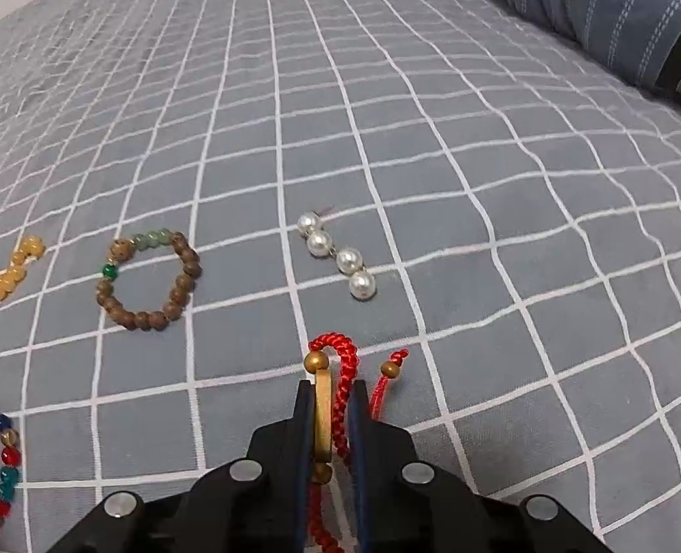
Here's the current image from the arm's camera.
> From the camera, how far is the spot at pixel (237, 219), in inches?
8 inches.
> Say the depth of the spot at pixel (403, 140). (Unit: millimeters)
Its depth is about 238 millimeters.
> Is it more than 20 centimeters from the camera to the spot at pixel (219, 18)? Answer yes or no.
Yes.
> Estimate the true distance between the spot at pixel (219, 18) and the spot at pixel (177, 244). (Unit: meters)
Looks like 0.42 meters.
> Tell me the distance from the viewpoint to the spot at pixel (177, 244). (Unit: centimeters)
It's roughly 19 centimeters from the lens.
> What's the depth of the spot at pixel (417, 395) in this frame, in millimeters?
I'd say 151 millimeters.
